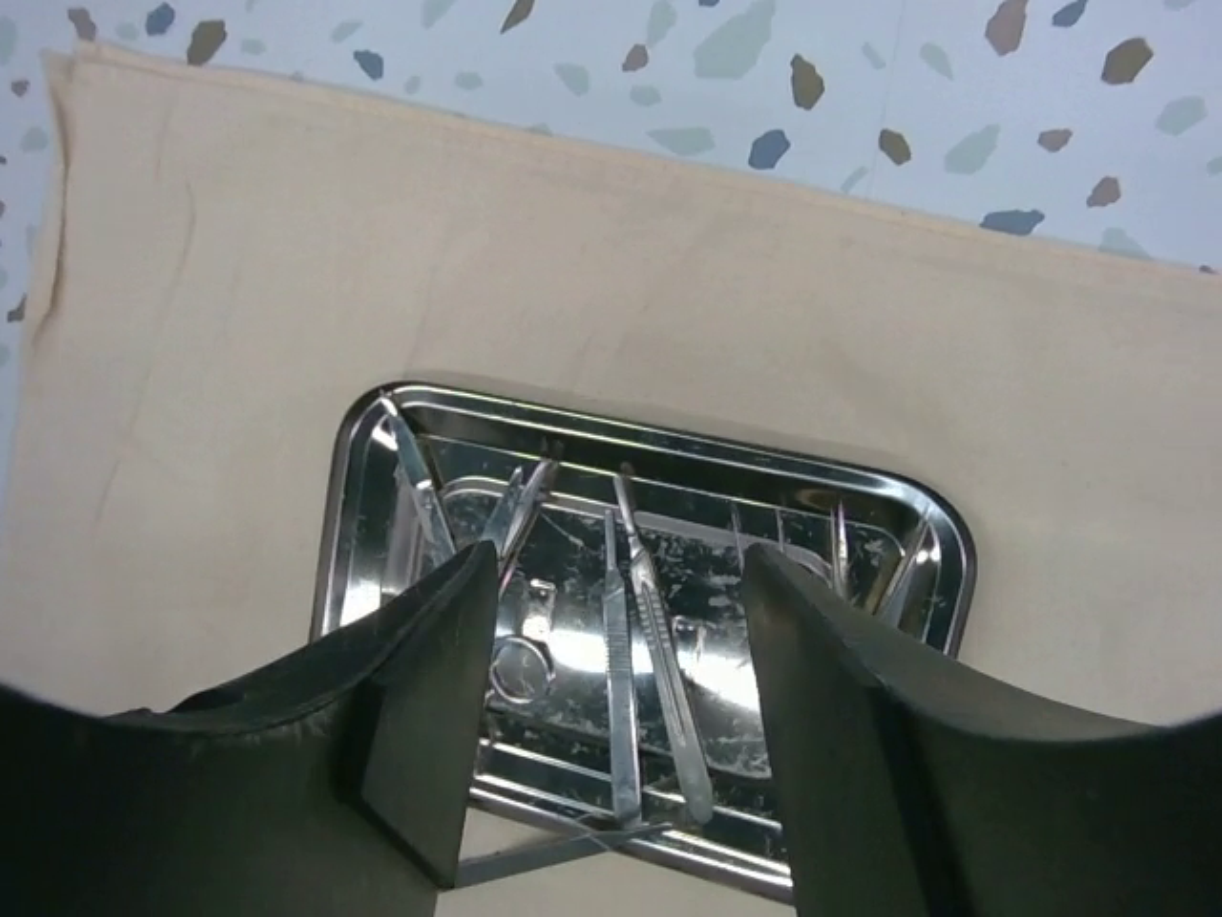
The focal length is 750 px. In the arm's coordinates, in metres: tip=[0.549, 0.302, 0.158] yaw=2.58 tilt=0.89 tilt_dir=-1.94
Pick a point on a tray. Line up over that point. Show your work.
Tray: pixel (711, 495)
Spot straight below the gripper: (704, 516)
Error right in the picture ≈ 0.003 m
Error up in the picture ≈ 0.008 m
Picture right, in the arm's axes = (cos(yaw), sin(yaw)) = (cos(2.58), sin(2.58)) = (-0.846, 0.533)
Picture up, in the arm's axes = (-sin(yaw), cos(yaw)) = (-0.533, -0.846)
Move = error right × picture right + error up × picture up = 0.003 × (-0.846, 0.533) + 0.008 × (-0.533, -0.846) = (-0.007, -0.005) m
Goal = tip + move = (0.549, 0.302) + (-0.007, -0.005) = (0.542, 0.297) m
Length of the move = √((-0.007)² + (-0.005)²) = 0.009 m
Already lined up (within 0.02 m)? 0.009 < 0.02, so yes
